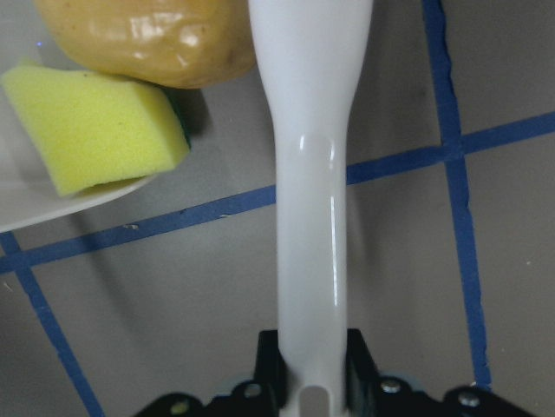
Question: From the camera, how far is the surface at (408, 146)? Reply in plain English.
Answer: In camera coordinates, the surface at (408, 146) has a depth of 7.7in.

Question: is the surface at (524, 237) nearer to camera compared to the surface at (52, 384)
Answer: Yes

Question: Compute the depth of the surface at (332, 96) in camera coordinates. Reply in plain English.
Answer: Seen from the camera, the surface at (332, 96) lies at a depth of 4.9in.

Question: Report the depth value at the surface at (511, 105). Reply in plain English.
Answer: Along the camera's viewing axis, the surface at (511, 105) is 7.5in out.

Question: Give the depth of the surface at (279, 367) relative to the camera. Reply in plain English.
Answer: Seen from the camera, the surface at (279, 367) lies at a depth of 5.3in.

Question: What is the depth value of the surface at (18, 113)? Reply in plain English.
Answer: The surface at (18, 113) is at a depth of 7.0in.

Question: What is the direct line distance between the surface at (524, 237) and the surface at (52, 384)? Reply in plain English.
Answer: Going straight from the surface at (524, 237) to the surface at (52, 384) covers 11.3in.

